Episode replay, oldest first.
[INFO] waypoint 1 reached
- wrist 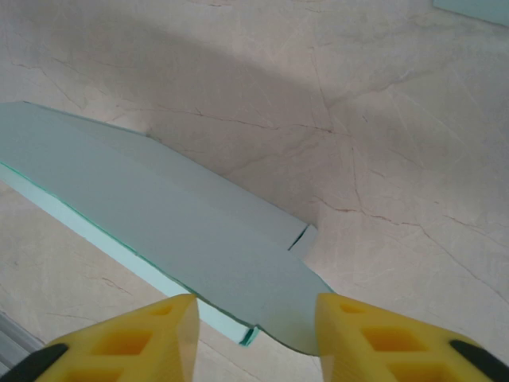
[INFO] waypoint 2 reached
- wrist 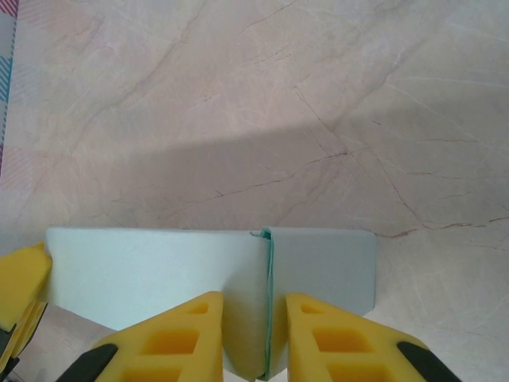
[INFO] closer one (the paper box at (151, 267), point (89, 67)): The paper box at (151, 267)
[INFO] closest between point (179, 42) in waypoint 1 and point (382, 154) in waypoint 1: Point (382, 154) in waypoint 1
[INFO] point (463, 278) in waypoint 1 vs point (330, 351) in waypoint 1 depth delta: 0.11 m
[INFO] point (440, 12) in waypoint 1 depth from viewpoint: 0.19 m
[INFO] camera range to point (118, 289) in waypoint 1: 0.26 m
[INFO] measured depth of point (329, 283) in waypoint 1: 0.21 m
